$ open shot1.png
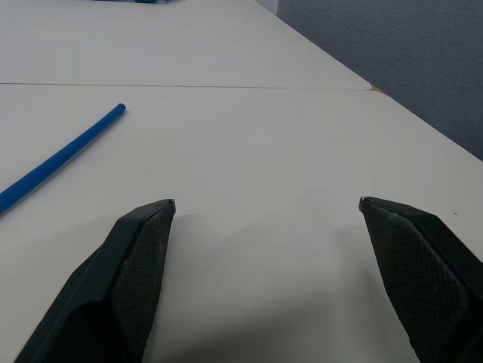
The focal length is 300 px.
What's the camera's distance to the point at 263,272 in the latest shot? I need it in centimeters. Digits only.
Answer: 10.2
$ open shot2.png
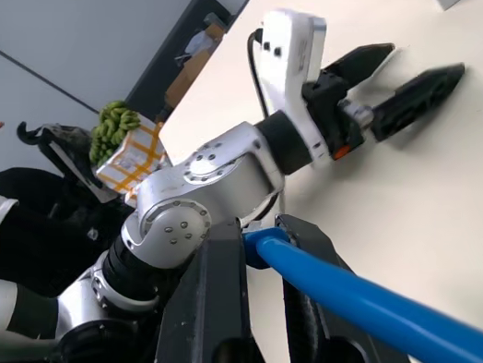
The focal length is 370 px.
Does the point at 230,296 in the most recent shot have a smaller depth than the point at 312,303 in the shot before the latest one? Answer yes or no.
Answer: Yes
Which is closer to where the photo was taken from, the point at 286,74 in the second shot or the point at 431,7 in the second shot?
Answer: point at 286,74 in the second shot
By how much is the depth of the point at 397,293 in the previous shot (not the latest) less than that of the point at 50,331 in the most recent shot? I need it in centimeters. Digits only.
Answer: 22.4
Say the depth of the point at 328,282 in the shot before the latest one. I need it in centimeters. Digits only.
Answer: 10.1
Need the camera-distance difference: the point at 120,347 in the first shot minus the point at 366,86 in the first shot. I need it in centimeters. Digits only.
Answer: -21.6
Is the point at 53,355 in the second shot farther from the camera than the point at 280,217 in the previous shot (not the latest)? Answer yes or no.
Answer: Yes
